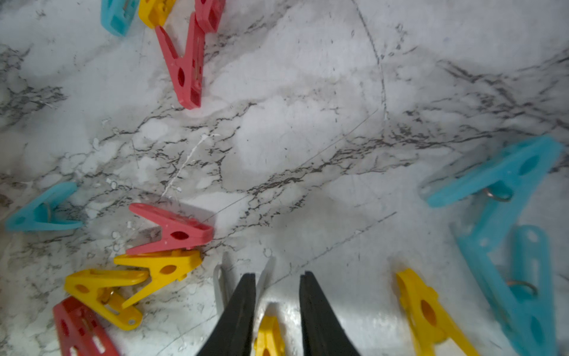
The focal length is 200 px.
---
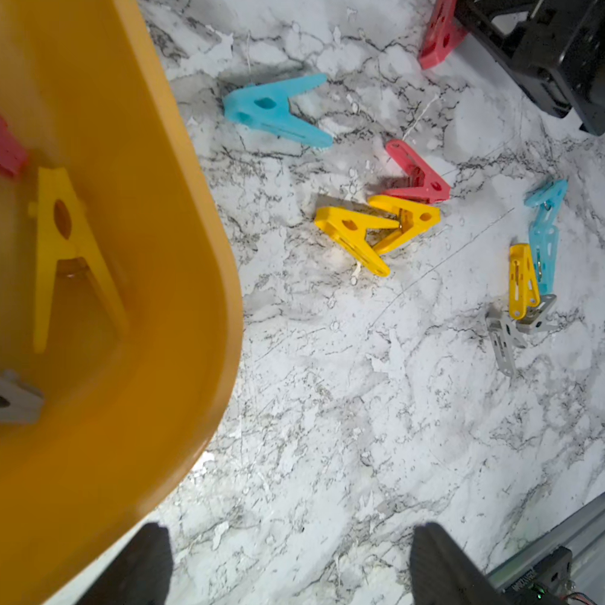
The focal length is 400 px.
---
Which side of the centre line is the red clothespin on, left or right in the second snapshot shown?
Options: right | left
right
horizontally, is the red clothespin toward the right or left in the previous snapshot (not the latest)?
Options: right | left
left
